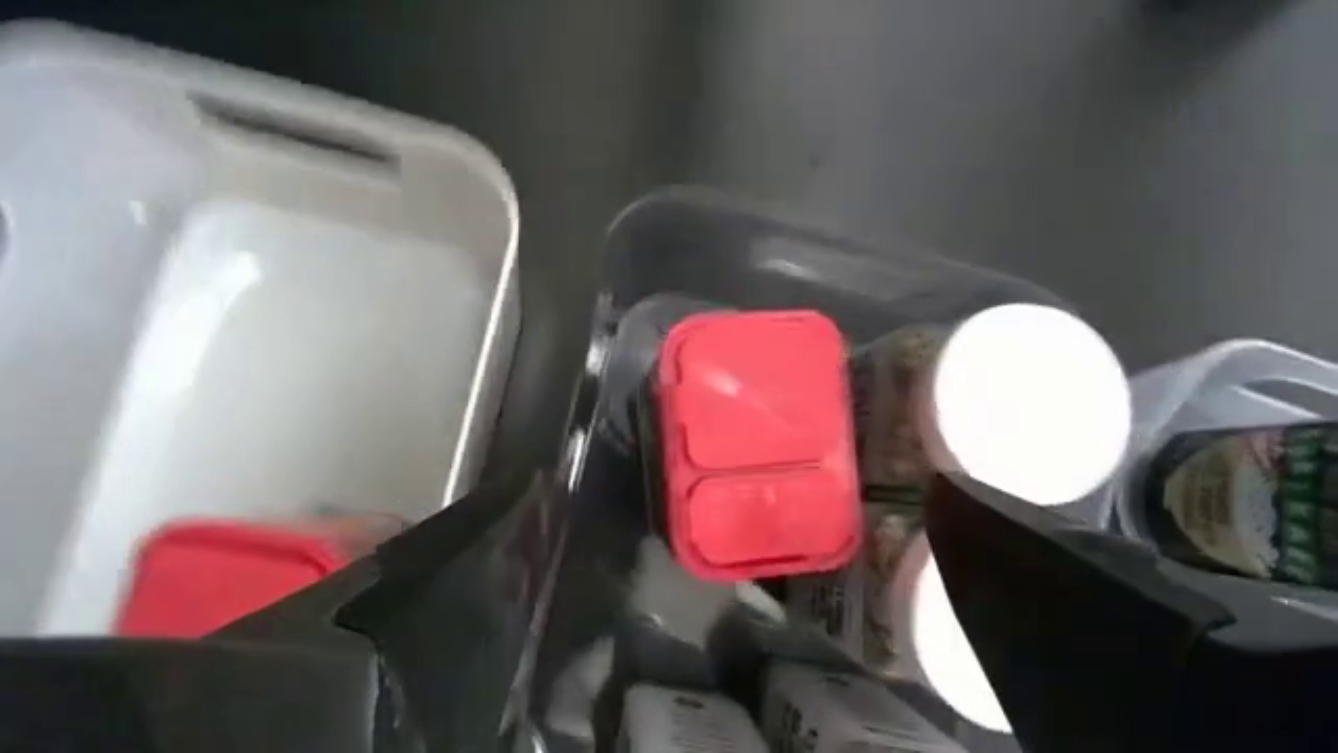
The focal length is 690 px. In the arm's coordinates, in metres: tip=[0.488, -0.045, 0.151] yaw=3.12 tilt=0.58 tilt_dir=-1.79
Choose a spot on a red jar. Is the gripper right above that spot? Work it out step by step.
Red jar: pixel (755, 438)
Going straight down, the gripper lands at: (691, 509)
Error right in the image: about 0.016 m
Error up in the image: about 0.017 m
Image right, in the arm's axes = (cos(yaw), sin(yaw)) = (cos(3.12), sin(3.12)) = (-1.000, 0.022)
Image up, in the arm's axes = (-sin(yaw), cos(yaw)) = (-0.022, -1.000)
Move = error right * image right + error up * image up = 0.016 * (-1.000, 0.022) + 0.017 * (-0.022, -1.000) = (-0.016, -0.017) m
Target = tip + move = (0.488, -0.045) + (-0.016, -0.017) = (0.472, -0.062) m
Distance to move = sqrt((-0.016)^2 + (-0.017)^2) = 0.023 m
Lined up (within 0.02 m)? 0.023 >= 0.02, so no
